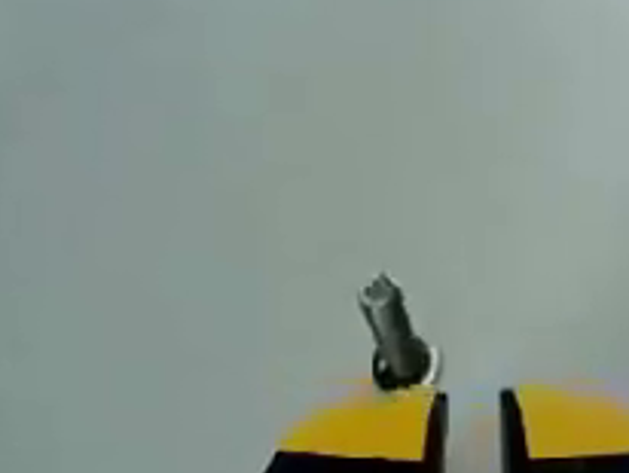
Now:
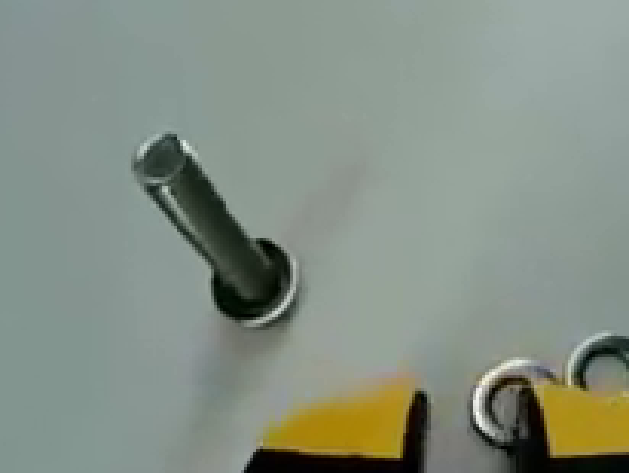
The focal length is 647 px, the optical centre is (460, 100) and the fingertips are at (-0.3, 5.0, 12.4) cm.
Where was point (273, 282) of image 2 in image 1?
[421, 365]
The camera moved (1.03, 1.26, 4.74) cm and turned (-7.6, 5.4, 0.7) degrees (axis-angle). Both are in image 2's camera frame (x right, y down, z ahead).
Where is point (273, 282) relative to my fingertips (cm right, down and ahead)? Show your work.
Same point in image 1: (421, 365)
Lens distortion: too large to triangulate
Depth by eye ≈ 13.0 cm
Right of the camera ≈ -4.0 cm
Down from the camera ≈ 3.9 cm
From the fingertips = (right, down, depth) − fingertips = (-4.0, 3.9, 13.0) − (-0.3, 5.0, 12.4) = (-3.7, -1.1, 0.6) cm
Between the fingers? maybe
